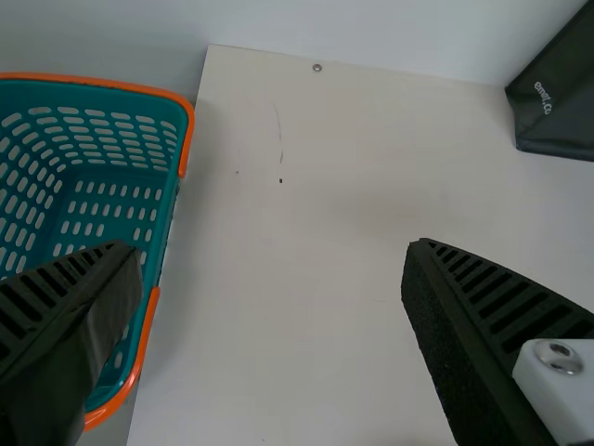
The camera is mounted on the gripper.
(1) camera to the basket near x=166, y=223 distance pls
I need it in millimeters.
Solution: around 371 mm
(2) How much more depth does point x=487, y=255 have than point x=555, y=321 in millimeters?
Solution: around 406 mm
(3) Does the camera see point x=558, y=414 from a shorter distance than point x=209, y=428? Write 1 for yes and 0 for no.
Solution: 1
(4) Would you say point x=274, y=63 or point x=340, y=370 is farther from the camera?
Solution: point x=274, y=63
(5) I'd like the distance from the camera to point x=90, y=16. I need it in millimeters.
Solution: around 518 mm
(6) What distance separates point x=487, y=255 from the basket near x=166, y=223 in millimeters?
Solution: around 406 mm
